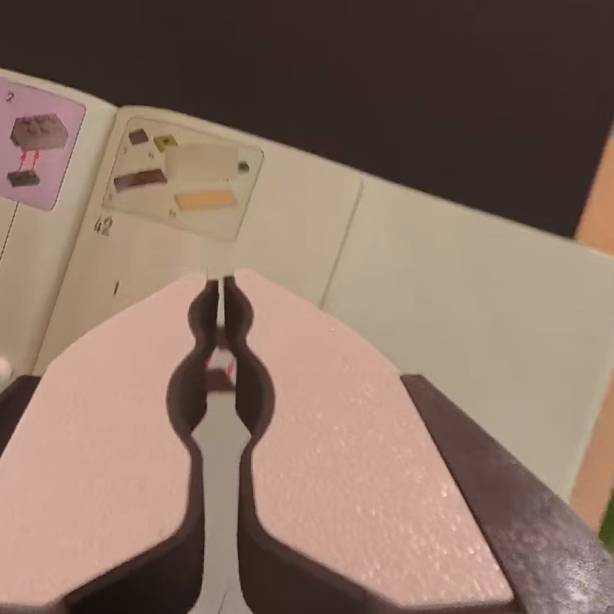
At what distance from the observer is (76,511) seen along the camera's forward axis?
0.070 m

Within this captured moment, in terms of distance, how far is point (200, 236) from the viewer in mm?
206

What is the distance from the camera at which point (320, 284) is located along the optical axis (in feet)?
0.687

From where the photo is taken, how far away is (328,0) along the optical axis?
222mm

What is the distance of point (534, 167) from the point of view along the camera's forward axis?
22.2 cm

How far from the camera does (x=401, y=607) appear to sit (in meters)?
0.065

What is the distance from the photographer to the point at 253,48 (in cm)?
22.0

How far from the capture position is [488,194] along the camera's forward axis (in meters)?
0.220

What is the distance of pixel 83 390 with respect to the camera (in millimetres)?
88
